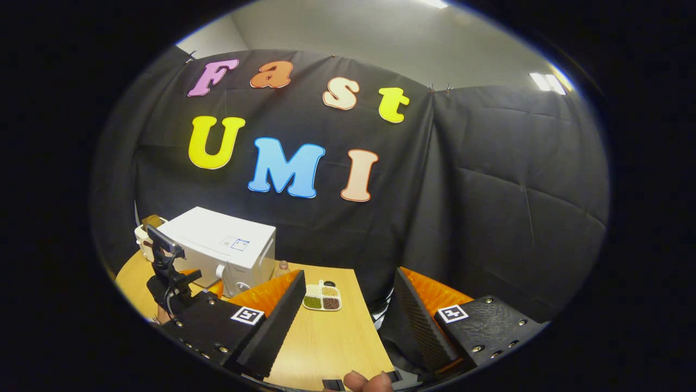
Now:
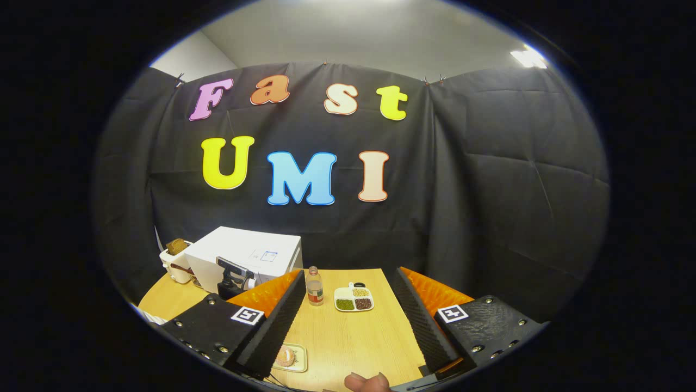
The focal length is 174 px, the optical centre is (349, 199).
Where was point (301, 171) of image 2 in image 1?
[287, 160]
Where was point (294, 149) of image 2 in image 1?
[283, 137]
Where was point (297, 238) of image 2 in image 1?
[271, 229]
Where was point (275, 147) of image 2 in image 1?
[264, 133]
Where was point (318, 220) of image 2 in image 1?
[296, 213]
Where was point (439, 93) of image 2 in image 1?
[442, 103]
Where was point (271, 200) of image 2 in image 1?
[251, 186]
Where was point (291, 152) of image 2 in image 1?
[280, 139]
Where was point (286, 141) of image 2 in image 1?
[277, 128]
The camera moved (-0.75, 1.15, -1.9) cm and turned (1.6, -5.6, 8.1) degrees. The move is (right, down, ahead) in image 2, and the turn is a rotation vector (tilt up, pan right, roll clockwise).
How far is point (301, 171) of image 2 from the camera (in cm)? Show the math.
In image 1: (287, 160)
Lens distortion: too large to triangulate
Depth ≈ 80.7 cm
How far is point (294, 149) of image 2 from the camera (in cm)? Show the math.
In image 1: (283, 137)
Lens distortion: too large to triangulate
Depth ≈ 78.5 cm
